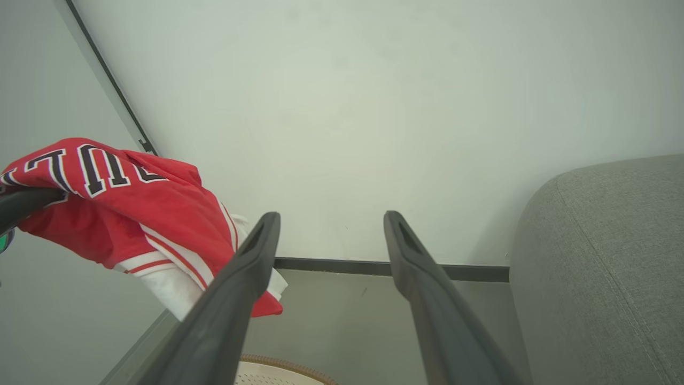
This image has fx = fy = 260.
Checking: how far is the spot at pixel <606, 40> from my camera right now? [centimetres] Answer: 32.8 cm.
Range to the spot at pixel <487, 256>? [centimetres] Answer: 57.5 cm.
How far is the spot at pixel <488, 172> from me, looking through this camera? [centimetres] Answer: 47.8 cm.
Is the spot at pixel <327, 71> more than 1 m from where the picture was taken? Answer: No.
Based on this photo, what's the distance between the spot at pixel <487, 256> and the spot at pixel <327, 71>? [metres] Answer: 0.516 m.
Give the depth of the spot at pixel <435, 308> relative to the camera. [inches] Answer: 2.6 in.
